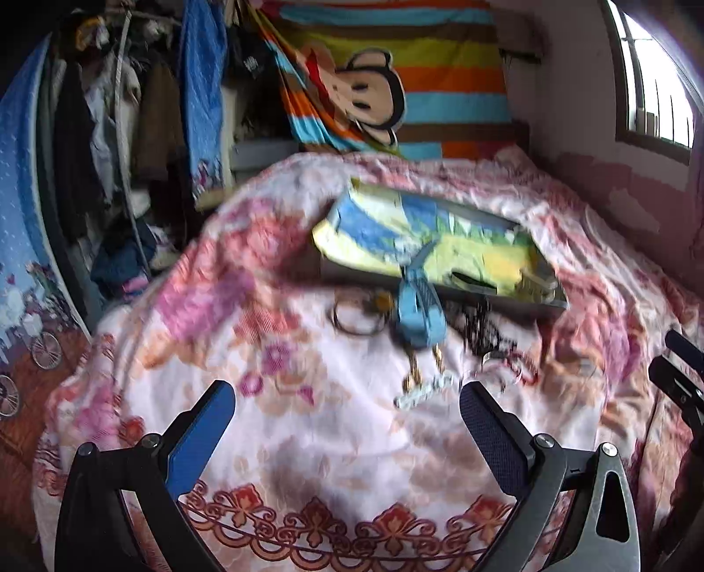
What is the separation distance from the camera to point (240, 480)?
0.146 meters

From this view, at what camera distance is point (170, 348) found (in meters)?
0.209

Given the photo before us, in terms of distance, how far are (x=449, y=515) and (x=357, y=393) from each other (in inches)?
4.57

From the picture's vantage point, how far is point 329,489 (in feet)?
0.455

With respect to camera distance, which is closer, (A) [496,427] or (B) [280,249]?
(A) [496,427]

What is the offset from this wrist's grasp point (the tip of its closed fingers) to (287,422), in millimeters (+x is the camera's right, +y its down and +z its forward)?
(-44, 50, 52)

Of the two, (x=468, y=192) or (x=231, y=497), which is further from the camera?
(x=468, y=192)

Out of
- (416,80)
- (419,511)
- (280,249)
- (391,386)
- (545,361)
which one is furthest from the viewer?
(416,80)

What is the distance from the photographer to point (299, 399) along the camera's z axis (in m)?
0.194

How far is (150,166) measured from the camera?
2.074ft

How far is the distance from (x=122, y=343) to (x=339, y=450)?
236mm

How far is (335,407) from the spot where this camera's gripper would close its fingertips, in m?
0.071

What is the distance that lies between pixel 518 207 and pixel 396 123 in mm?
968

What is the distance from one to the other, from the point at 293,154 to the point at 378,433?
1.315 metres

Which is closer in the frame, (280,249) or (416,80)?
(280,249)

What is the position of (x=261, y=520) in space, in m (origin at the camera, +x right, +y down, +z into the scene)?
(-0.055, 0.136, 0.125)

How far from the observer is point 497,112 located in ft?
3.937

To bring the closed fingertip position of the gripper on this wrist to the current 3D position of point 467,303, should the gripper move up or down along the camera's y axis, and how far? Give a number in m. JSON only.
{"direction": "up", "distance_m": 0.038}

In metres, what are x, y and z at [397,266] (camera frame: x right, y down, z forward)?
(0.066, -0.052, 0.349)

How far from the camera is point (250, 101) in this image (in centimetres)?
112.8

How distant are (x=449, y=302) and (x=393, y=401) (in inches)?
5.88

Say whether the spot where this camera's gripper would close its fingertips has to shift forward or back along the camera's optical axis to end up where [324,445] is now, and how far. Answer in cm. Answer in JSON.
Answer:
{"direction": "forward", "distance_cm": 3.9}

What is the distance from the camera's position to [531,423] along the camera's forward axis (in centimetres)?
17.0

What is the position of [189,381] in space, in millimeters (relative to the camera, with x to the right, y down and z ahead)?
(-127, 60, 185)

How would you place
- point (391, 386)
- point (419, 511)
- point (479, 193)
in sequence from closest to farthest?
point (419, 511) → point (391, 386) → point (479, 193)

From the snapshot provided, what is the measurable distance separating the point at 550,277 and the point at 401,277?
9.27 inches

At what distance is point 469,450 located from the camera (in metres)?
0.150
